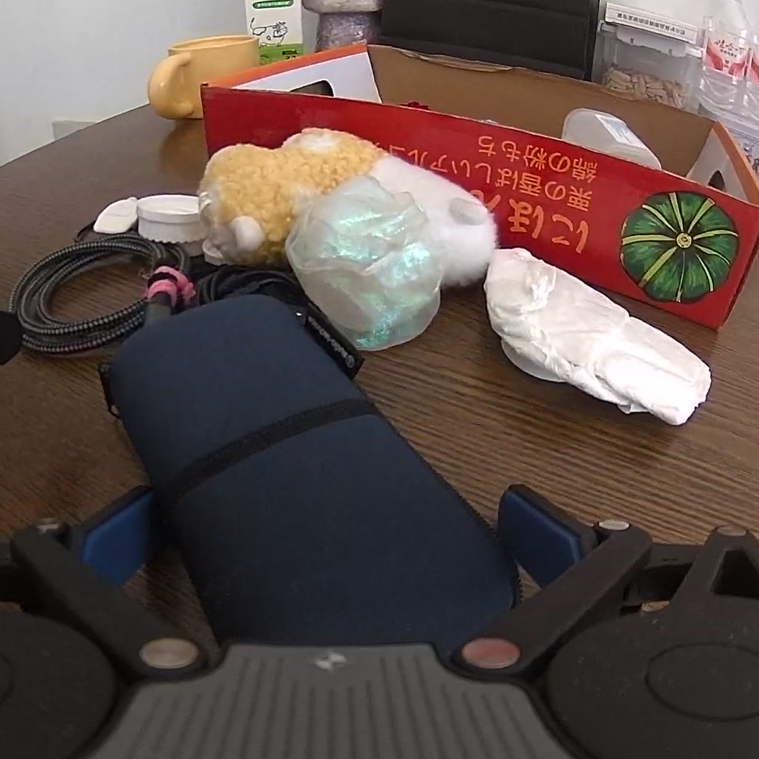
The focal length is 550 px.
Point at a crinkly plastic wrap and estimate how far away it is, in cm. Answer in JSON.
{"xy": [362, 255], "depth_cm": 18.3}
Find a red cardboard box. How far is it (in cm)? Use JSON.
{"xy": [673, 242], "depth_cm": 21.7}
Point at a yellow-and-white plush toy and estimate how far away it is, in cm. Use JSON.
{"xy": [256, 191], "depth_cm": 21.2}
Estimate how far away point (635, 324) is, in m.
0.205
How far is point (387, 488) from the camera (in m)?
0.119
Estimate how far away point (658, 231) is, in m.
0.218
